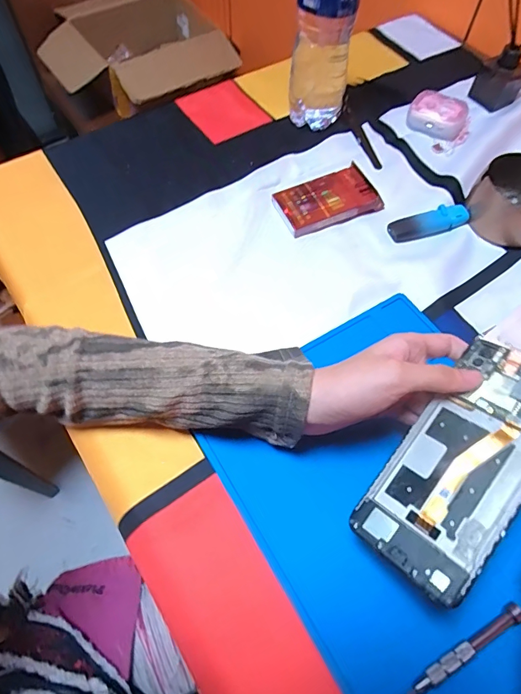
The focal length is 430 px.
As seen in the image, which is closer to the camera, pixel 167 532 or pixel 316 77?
pixel 167 532

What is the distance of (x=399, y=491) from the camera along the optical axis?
0.26 meters

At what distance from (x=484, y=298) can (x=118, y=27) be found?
3.640 ft

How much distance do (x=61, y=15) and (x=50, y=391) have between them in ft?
3.73

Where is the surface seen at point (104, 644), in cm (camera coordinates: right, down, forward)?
(-14.6, 27.9, 40.1)

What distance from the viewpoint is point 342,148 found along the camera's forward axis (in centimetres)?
49.8

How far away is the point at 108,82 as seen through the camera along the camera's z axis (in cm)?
92.8

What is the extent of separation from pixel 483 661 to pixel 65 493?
101.6cm

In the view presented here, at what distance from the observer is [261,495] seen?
1.049 ft

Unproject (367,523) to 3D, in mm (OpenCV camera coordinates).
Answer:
(65, 107, 258)

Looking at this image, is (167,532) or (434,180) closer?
(167,532)

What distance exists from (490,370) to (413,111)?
0.39m

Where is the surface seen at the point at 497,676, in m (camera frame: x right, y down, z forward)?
(0.145, 0.202, 0.262)

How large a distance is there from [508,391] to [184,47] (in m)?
1.07

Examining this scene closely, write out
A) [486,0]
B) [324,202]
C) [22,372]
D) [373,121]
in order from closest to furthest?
1. [22,372]
2. [324,202]
3. [373,121]
4. [486,0]

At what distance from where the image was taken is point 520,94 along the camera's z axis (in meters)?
0.55

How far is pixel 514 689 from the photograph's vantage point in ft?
0.84

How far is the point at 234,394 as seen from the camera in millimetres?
280

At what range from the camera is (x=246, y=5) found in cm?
105.5

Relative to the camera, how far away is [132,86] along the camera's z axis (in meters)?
0.96

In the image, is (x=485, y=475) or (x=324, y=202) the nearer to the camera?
(x=485, y=475)

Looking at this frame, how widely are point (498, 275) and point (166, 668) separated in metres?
0.49

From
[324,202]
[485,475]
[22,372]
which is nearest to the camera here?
[485,475]
